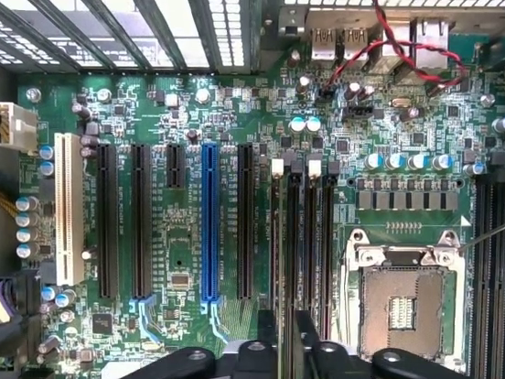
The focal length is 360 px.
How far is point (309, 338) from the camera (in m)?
0.123
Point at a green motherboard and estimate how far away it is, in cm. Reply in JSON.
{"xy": [176, 261], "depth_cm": 21.8}
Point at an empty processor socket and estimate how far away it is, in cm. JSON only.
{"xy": [402, 308], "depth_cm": 21.8}
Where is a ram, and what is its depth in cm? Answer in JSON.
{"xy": [282, 288], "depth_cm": 21.7}
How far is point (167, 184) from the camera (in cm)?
20.7
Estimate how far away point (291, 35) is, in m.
0.191
